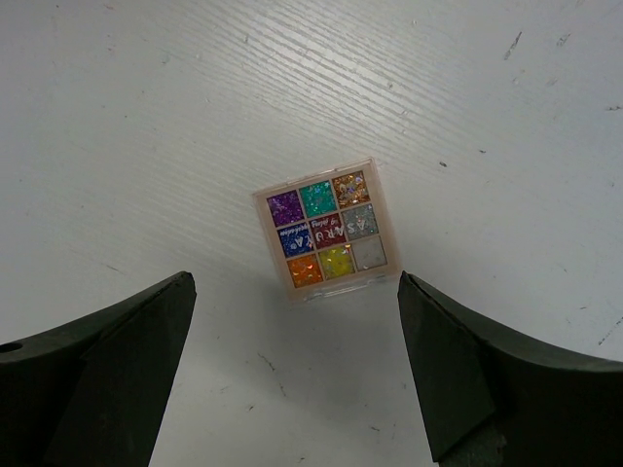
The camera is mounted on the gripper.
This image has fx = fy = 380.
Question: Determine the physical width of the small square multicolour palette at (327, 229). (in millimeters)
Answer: 70mm

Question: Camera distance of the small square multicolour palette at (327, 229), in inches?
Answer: 8.7in

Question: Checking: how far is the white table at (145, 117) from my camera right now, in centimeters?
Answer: 21.7cm

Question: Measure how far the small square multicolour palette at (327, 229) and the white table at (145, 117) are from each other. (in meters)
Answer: 0.122m

